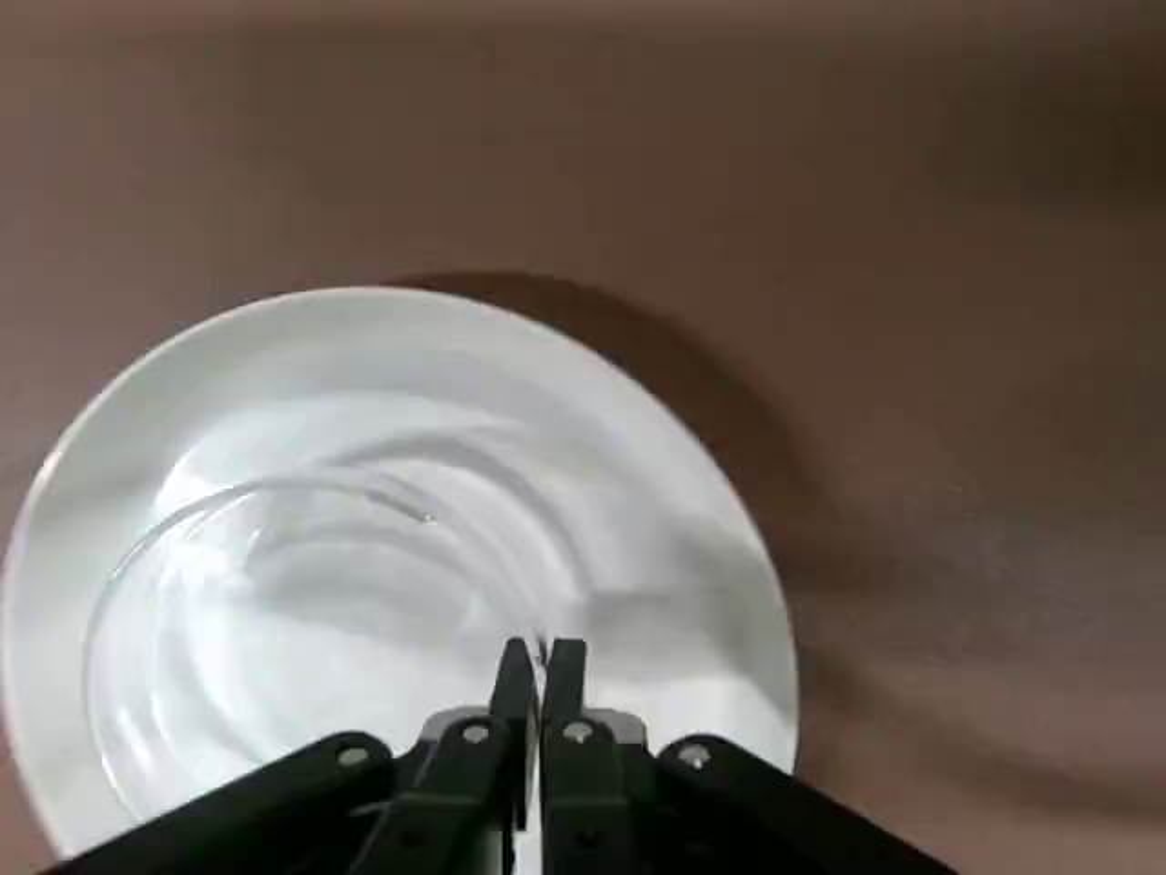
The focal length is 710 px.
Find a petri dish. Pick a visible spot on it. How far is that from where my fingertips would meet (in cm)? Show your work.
Where the fingertips would meet: pixel (548, 677), depth ≈ 15.6 cm
Petri dish: pixel (297, 609), depth ≈ 16.9 cm
Forward = object depth - fingertip depth = 16.9 - 15.6 = 1.3 cm
Right of the fingertips ≈ -6.1 cm
Down from the fingertips ≈ -1.2 cm
Distance = √(forward² + right² + down²) = √(1.3² + (-6.1)² + (-1.2)²) = 6.4 cm
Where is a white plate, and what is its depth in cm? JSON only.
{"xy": [450, 392], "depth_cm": 15.5}
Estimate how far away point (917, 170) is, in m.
0.151
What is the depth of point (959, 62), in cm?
14.7
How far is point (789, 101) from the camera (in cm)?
15.1
